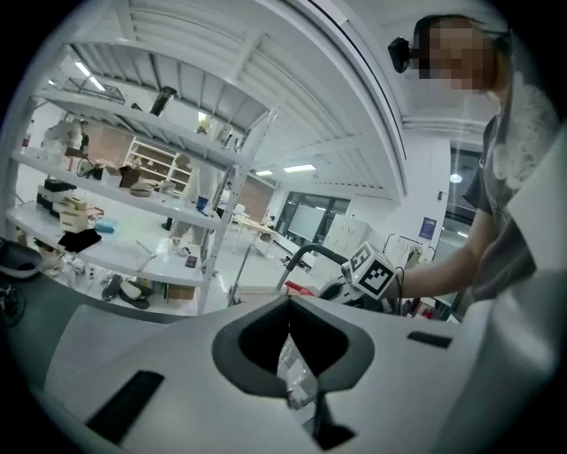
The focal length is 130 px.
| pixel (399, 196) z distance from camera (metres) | 2.3 |
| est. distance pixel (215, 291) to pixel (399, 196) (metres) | 3.8 |
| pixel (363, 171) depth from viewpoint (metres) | 2.7 |
